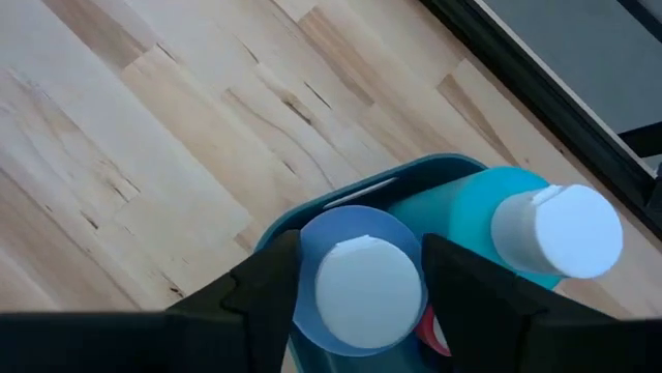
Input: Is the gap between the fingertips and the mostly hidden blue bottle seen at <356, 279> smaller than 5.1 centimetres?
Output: yes
